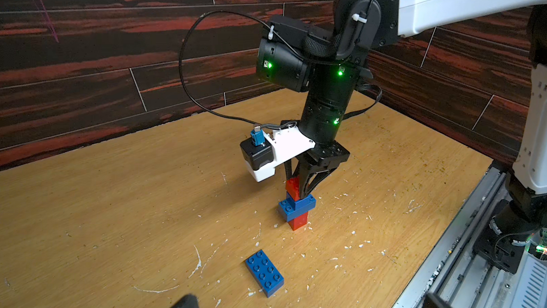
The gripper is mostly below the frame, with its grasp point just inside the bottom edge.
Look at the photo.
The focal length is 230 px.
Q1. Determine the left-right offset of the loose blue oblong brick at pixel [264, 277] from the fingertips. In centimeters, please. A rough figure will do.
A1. left by 6cm

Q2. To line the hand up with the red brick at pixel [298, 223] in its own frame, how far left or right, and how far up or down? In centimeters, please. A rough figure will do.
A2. left by 1cm, down by 19cm

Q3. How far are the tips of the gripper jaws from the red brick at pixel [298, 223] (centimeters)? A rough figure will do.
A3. 35cm

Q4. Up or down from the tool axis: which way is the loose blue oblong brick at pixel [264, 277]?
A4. down

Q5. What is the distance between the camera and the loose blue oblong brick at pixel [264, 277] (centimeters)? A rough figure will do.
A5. 35cm

